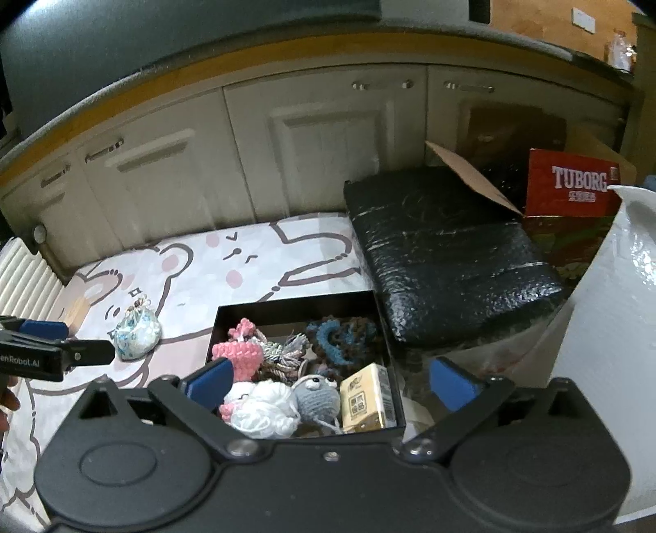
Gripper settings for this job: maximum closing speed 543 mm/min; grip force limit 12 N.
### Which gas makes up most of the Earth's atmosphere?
Nitrogen makes up most of the Earth's atmosphere.

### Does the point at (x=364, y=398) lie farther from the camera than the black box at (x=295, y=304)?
Nope.

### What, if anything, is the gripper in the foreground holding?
Nothing

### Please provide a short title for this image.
Open box of yarn and crochet items

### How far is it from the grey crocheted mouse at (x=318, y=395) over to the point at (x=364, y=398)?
4.6 centimetres.

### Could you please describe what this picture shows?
A robotic gripper faces an open black box of yarn and crocheted items on a cloth with cartoon animal drawings, with a black plastic-wrapped package, a cardboard box and cabinets behind it.

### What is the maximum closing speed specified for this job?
543 mm/min

